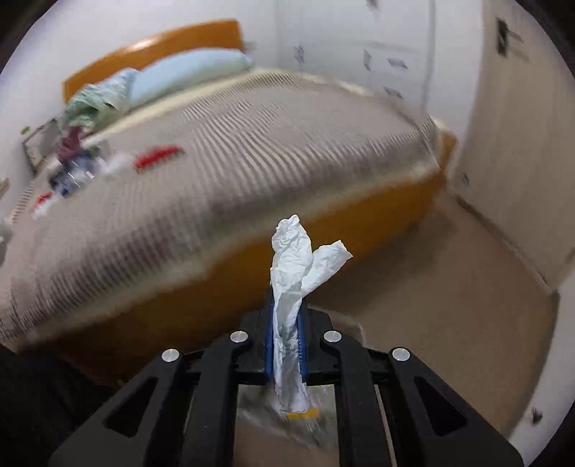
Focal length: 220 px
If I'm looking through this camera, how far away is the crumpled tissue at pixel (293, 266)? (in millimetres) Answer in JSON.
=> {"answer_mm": 128}
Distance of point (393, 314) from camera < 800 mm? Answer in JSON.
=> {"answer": true}
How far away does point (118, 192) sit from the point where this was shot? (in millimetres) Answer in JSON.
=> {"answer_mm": 291}
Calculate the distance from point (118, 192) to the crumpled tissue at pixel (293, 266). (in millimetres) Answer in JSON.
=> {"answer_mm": 344}
